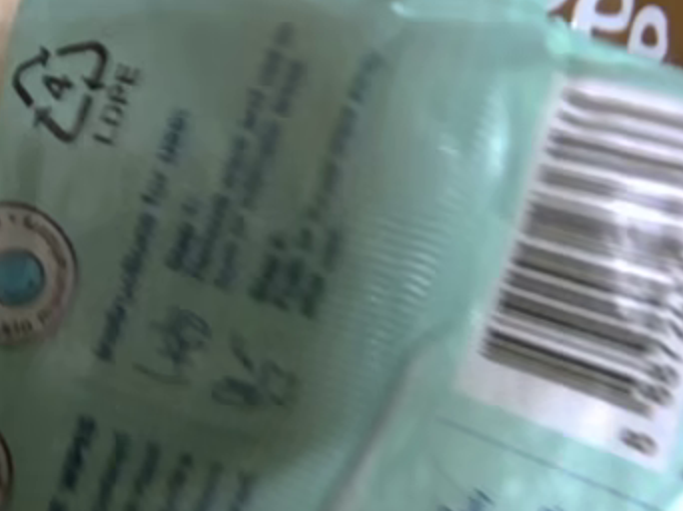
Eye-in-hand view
* **sideways move to the small white barcode label seen at (632, 224):** right 0.032 m
* **side offset from the fingertips to the teal packet seen at (406, 274):** right 0.015 m
* **vertical gripper jog to the teal packet seen at (406, 274) in wrist frame:** up 0.047 m
* **EE vertical move in image to aim at the small white barcode label seen at (632, 224):** up
